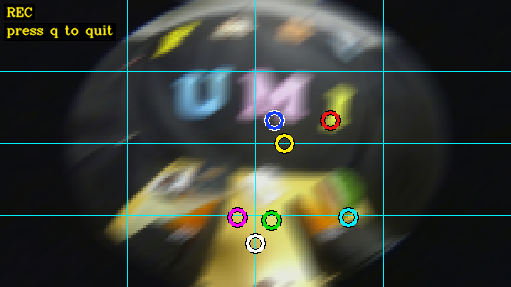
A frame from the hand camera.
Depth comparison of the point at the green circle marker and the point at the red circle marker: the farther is the point at the red circle marker.
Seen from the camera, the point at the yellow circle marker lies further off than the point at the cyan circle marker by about 40.4 centimetres.
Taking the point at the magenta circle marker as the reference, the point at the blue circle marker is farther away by 29.0 centimetres.
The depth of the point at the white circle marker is 33.3 centimetres.
